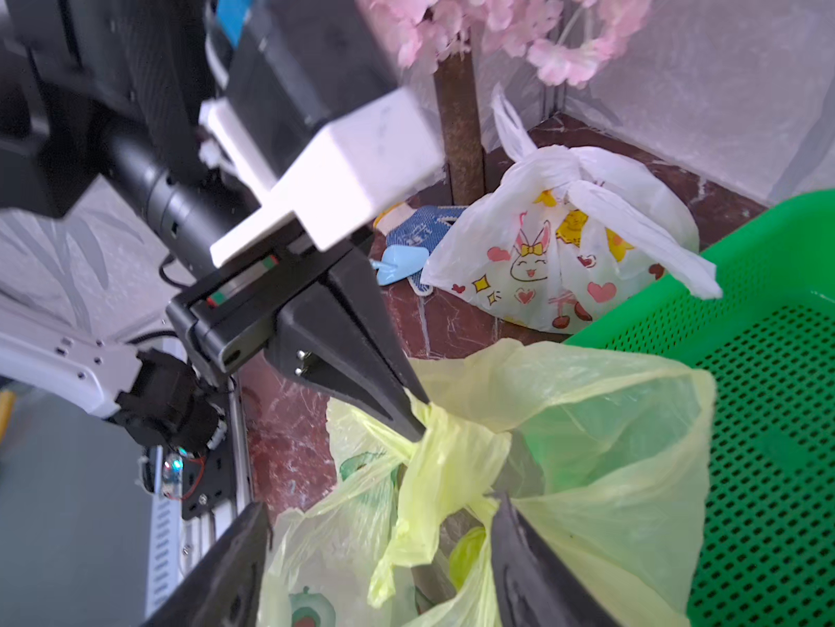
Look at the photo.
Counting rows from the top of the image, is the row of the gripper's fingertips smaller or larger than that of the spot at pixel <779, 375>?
The row number is larger for the gripper's fingertips.
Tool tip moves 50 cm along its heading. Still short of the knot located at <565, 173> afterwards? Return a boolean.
False
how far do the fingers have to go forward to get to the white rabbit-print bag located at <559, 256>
Roughly 30.4 cm.
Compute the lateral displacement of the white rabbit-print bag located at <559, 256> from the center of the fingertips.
About 19.4 cm to the right.
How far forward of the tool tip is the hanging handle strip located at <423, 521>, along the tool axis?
Still 3.1 cm.
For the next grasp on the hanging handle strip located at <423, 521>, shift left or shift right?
Right for the hanging handle strip located at <423, 521>.
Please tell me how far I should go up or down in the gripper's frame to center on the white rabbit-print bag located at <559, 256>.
Move 2.8 cm down.
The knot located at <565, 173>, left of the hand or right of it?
Right for the knot located at <565, 173>.
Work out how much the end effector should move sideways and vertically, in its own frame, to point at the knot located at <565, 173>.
Go 18.3 cm to the right and 5.0 cm up.
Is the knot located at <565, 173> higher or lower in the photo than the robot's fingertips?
In the photo, the knot located at <565, 173> appears higher than the robot's fingertips.
